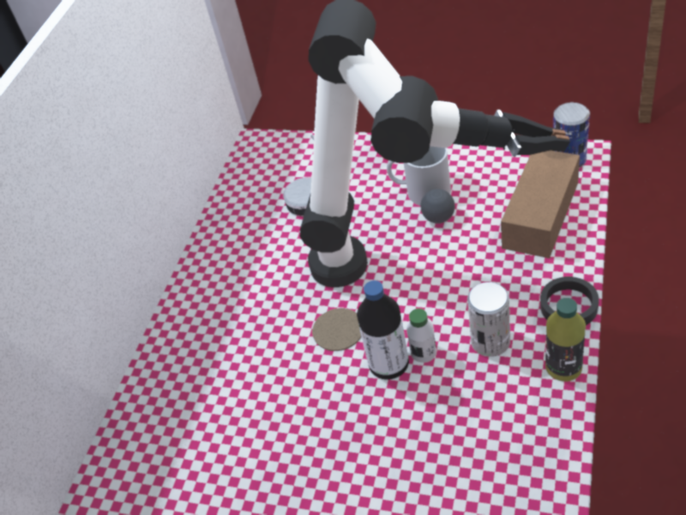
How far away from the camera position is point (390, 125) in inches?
46.17

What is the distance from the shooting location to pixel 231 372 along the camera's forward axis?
4.959 feet

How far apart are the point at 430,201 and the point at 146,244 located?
0.54m

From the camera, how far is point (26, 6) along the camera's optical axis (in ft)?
10.43

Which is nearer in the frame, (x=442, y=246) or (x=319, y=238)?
(x=319, y=238)

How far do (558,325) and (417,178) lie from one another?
1.550 feet

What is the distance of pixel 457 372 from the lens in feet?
4.71

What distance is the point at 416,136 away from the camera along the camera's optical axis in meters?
1.18

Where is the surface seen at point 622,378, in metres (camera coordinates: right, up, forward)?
(0.760, -0.329, 2.342)

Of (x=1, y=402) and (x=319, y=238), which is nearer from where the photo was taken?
(x=1, y=402)

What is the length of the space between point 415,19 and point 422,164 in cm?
211.2

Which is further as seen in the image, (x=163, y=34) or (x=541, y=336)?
(x=163, y=34)

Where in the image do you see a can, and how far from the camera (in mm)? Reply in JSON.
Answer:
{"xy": [574, 128], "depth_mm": 1632}

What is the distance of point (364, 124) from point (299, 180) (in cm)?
153.5

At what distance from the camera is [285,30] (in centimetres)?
378.0

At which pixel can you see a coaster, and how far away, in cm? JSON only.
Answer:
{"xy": [337, 330], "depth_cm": 153.2}

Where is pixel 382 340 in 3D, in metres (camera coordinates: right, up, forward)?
(0.062, -0.131, 1.368)

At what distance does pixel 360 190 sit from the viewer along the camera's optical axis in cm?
177.3

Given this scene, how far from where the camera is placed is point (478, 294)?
54.46 inches
